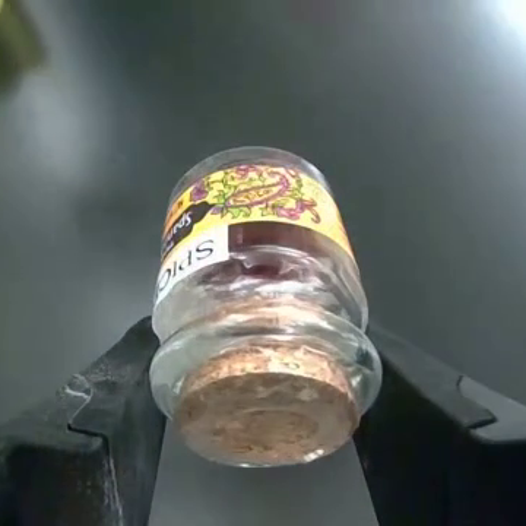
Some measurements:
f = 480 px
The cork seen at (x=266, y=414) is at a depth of 3.0 inches.
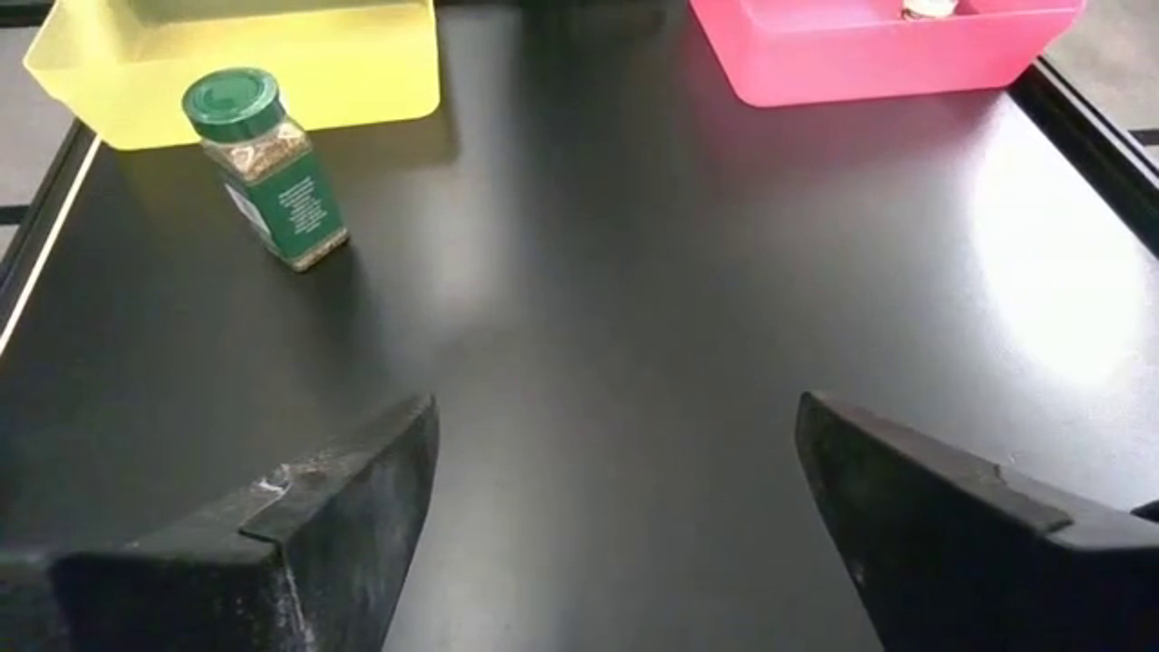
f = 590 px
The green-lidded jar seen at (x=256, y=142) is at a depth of 11.5 inches.
